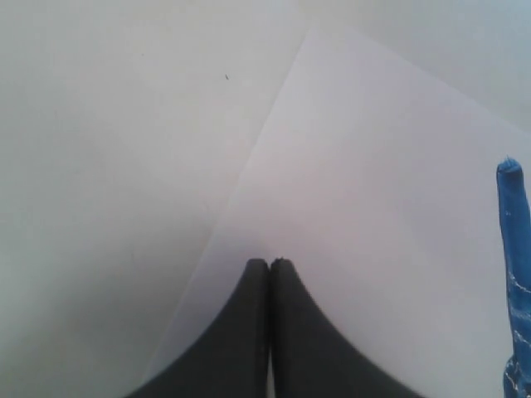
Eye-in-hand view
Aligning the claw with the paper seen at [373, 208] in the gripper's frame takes four centimetres right and zero centimetres up.
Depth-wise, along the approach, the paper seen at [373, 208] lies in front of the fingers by five centimetres.
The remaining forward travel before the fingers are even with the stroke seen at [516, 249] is five centimetres.
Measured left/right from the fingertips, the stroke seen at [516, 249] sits eleven centimetres right.
